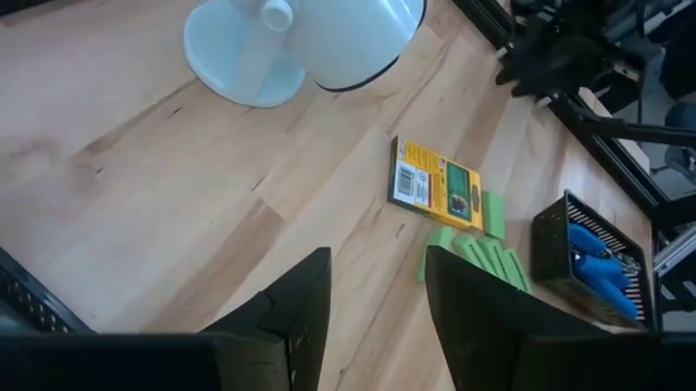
### What's the remaining forward stroke to the box near 433,185?
Around 244 mm forward.

### Does the end effector have to travel left to line up with the box near 433,185?
Nope.

